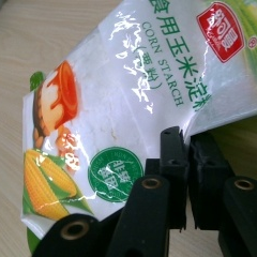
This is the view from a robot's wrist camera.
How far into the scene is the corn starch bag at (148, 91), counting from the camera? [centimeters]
The corn starch bag at (148, 91) sits about 11.7 cm away.

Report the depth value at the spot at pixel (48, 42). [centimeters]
Maybe 28.2 cm.

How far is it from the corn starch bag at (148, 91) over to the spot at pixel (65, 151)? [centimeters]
Around 6.5 cm.

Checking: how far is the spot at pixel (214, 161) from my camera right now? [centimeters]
That's 7.3 cm.

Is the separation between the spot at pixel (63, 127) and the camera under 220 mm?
Yes.

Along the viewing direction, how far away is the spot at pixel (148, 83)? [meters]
The depth is 0.117 m.

